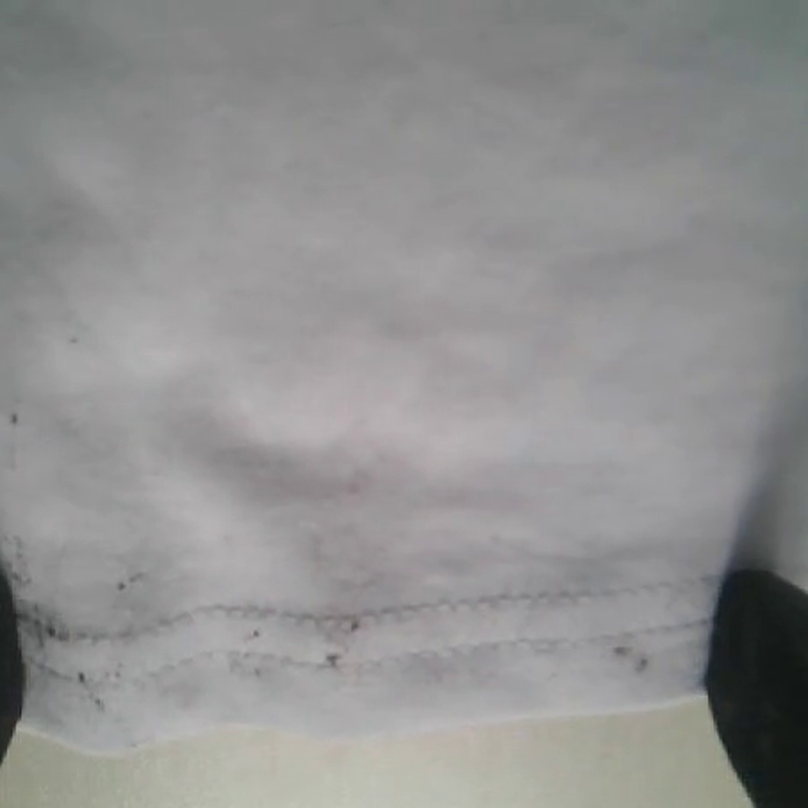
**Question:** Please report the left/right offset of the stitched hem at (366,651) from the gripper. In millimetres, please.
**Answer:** left by 1

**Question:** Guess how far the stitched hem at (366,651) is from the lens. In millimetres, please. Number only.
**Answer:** 123

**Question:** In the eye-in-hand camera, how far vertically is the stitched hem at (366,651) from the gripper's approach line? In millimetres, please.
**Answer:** down by 3

